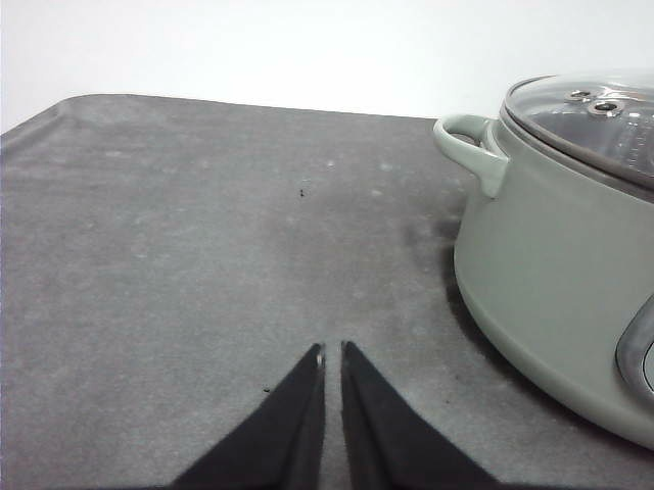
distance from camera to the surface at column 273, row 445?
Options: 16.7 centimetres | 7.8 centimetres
7.8 centimetres

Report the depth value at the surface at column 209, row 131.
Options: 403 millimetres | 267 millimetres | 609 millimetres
609 millimetres

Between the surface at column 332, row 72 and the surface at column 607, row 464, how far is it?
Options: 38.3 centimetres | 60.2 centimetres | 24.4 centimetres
60.2 centimetres

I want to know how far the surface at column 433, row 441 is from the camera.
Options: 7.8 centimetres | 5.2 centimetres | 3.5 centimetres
7.8 centimetres

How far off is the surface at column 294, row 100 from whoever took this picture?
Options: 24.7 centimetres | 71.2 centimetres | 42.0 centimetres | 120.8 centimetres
71.2 centimetres

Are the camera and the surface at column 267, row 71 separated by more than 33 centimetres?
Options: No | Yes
Yes

